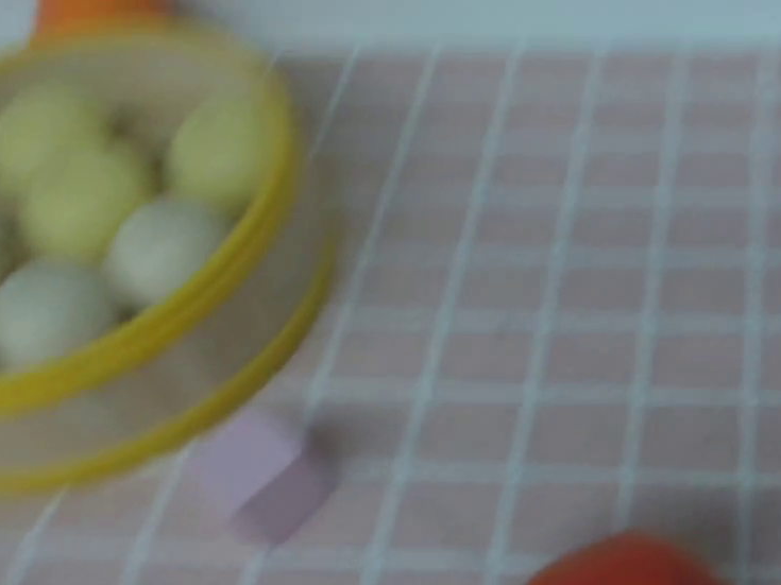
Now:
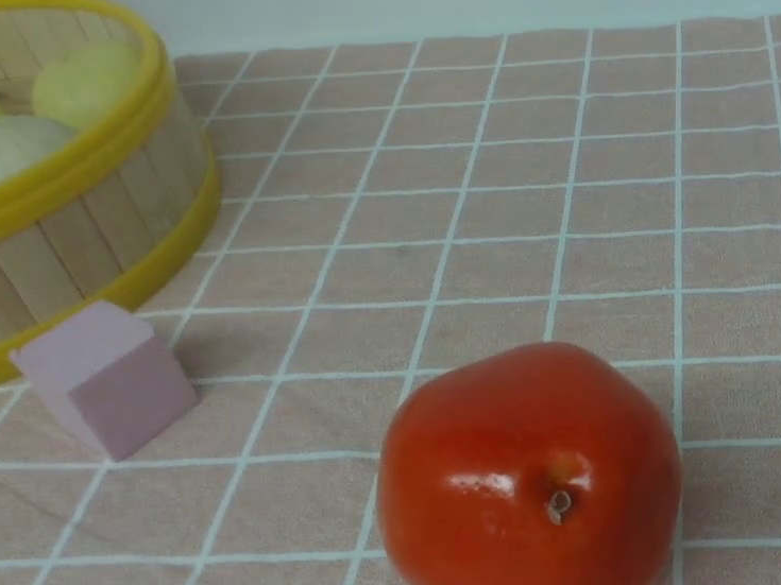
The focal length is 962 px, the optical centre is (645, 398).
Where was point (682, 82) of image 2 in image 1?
[765, 132]
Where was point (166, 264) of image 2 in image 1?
[294, 336]
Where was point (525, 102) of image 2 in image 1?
[612, 149]
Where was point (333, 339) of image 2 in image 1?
[444, 428]
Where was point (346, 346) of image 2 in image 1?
[456, 438]
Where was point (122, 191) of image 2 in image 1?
[259, 287]
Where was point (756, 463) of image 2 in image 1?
out of view
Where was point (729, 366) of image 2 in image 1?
out of view
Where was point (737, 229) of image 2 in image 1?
out of view
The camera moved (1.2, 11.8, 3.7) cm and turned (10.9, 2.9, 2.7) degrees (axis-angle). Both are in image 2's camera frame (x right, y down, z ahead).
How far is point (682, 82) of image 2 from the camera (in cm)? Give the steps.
Same point in image 1: (765, 132)
Lens distortion: small
Corrected for the turn = (765, 132) rotated by (-10.9, -2.9, -2.7) degrees = (705, 318)
Shift in y = 318 - 82 = 236 px
Pixels from centre = 318 - 398 = -80 px
Depth = (focal length * move down - pixels from centre * move ahead) / shift = (962 * 11.8 - (-80) * 3.7) / 236 = (11351.6 - (-296)) / 236 = 11647.6 / 236 = 49.4 cm
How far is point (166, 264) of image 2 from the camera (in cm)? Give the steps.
Same point in image 1: (294, 336)
Lens distortion: small
Corrected for the turn = (294, 336) rotated by (-10.9, -2.9, -2.7) degrees = (236, 539)
Shift in y = 539 - 264 = 275 px
Pixels from centre = 539 - 398 = 141 px
Depth = (focal length * move down - pixels from centre * move ahead) / shift = (962 * 11.8 - 141 * 3.7) / 275 = (11351.6 - 521.7) / 275 = 10829.9 / 275 = 39.4 cm
